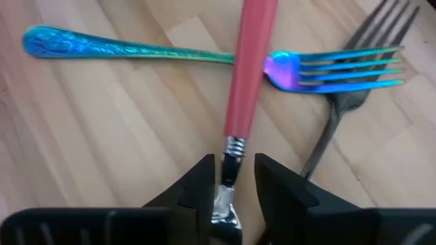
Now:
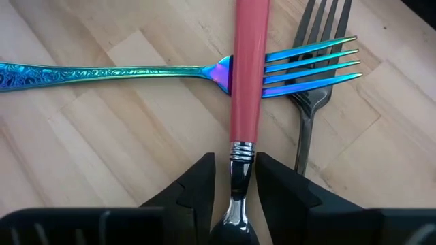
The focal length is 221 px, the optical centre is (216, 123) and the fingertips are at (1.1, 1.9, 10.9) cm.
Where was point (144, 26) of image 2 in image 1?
[202, 12]
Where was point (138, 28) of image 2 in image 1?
[196, 14]
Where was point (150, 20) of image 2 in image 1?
[208, 7]
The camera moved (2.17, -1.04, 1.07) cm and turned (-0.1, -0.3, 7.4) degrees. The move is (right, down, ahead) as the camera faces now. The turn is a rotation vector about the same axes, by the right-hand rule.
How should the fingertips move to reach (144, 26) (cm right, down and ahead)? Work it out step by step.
Same point in image 1: (202, 12)
Lens distortion: small
Without the rotation = (202, 12) rotated by (0.1, 0.3, -7.4) degrees = (189, 14)
Disparity in x = 189 − 144 = 45 px
Pixels from centre = 189 − 216 = -27 px
Depth = (focal length × move right − pixels from centre × move ahead) / disparity = (221 × 2.17 − (-27) × 1.07) / 45 = (479.57 − (-28.89)) / 45 = 508.46 / 45 = 11.3 cm
Right of the camera = (x − centre x) × depth / focal length = (144 − 216) × 11.3 / 221 = -3.7 cm
Down from the camera = (y − centre y) × depth / focal length = (26 − 123) × 11.3 / 221 = -5.0 cm
Offset = (right, down, depth) − fingertips = (-3.7, -5.0, 11.3) − (1.1, 1.9, 10.9) = (-4.8, -6.9, 0.4) cm
Between the fingers? no
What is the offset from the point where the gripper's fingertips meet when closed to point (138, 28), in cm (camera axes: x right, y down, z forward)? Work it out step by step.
Same point in image 1: (196, 14)
Lens distortion: small
Without the rotation = (196, 14) rotated by (0.1, 0.3, -7.4) degrees = (183, 17)
Disparity in x = 183 − 138 = 45 px
Pixels from centre = 183 − 216 = -33 px
Depth = (focal length × move right − pixels from centre × move ahead) / disparity = (221 × 2.17 − (-33) × 1.07) / 45 = (479.57 − (-35.31)) / 45 = 514.88 / 45 = 11.4 cm
Right of the camera = (x − centre x) × depth / focal length = (138 − 216) × 11.4 / 221 = -4.0 cm
Down from the camera = (y − centre y) × depth / focal length = (28 − 123) × 11.4 / 221 = -4.9 cm
Offset = (right, down, depth) − fingertips = (-4.0, -4.9, 11.4) − (1.1, 1.9, 10.9) = (-5.1, -6.8, 0.5) cm
Between the fingers? no
